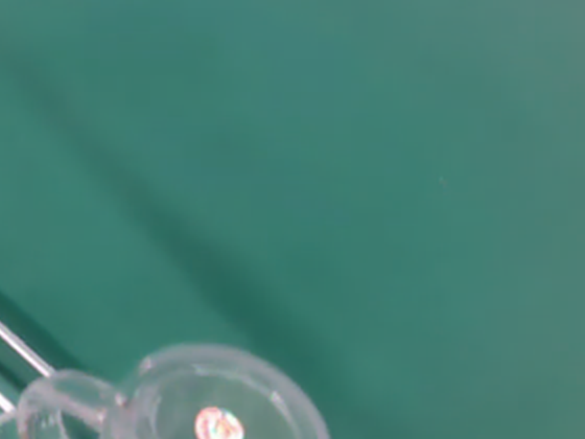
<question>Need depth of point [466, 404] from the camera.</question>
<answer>about 46.9 cm</answer>
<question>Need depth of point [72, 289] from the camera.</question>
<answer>about 46.6 cm</answer>
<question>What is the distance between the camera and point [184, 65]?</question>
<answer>about 47.6 cm</answer>
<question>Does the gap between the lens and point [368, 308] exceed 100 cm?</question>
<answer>no</answer>
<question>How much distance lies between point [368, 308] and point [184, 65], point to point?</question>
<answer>about 15.2 cm</answer>
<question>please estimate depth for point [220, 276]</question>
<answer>about 46.9 cm</answer>
